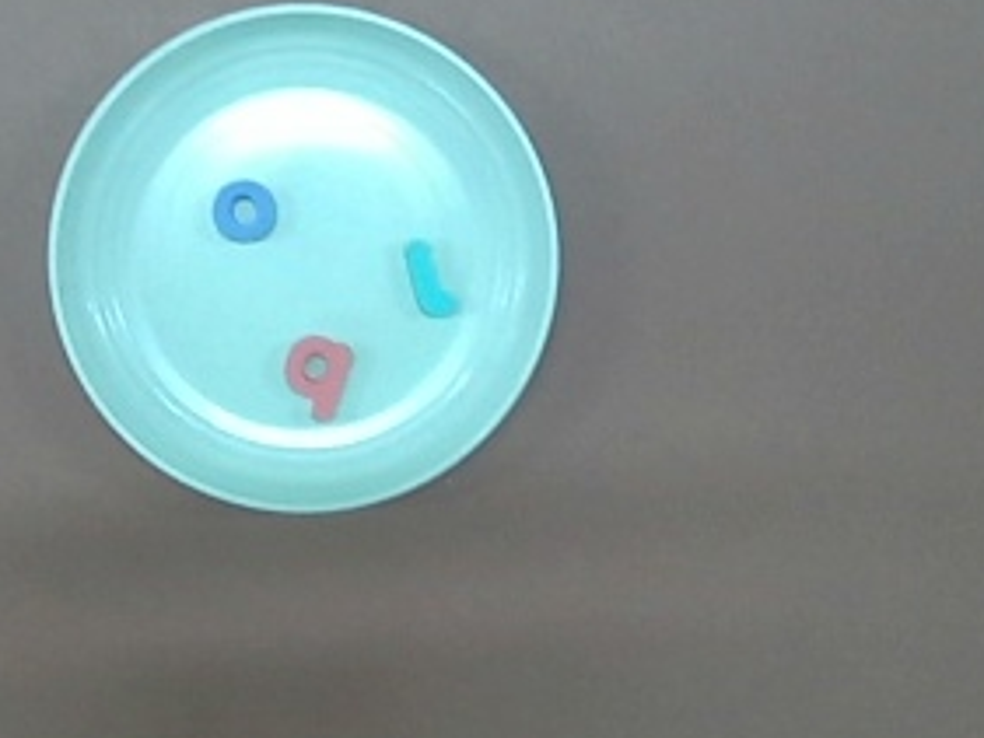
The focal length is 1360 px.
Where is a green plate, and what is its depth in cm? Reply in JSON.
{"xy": [299, 236], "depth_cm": 54.8}
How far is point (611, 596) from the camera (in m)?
0.570
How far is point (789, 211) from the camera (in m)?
0.553
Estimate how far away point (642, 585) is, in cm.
57.0
